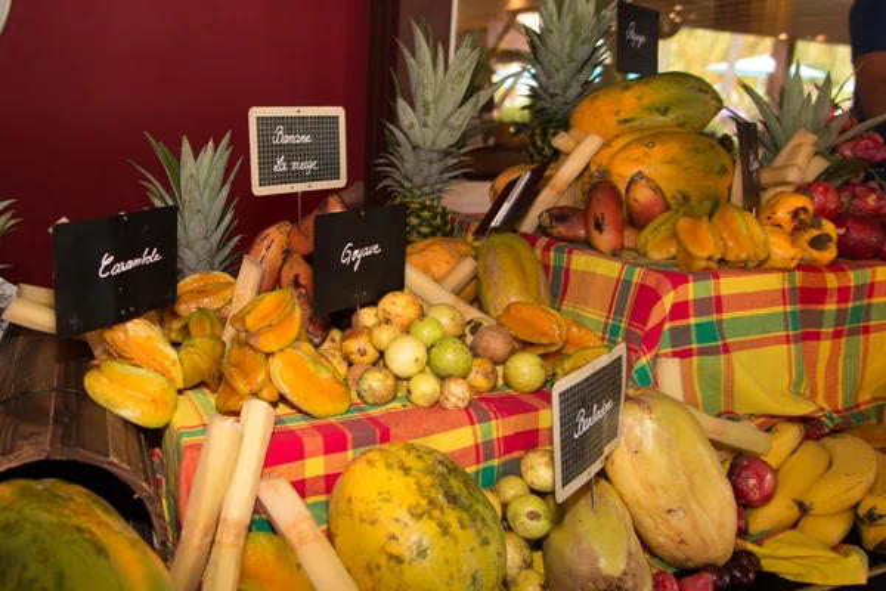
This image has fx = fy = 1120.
Which sits in front relative to the camera, the sugar cane stick at column 709, row 421 or the pineapple at column 431, row 133? the sugar cane stick
Estimate how far from the lens the spot at pixel column 617, row 328 is. [centimeters] Round it. Spell it out. one hundred forty-four centimetres
how far away is the yellow banana at column 790, row 489 from the camera in this shot
[centimeters] Round it. Spell it out. one hundred forty-one centimetres
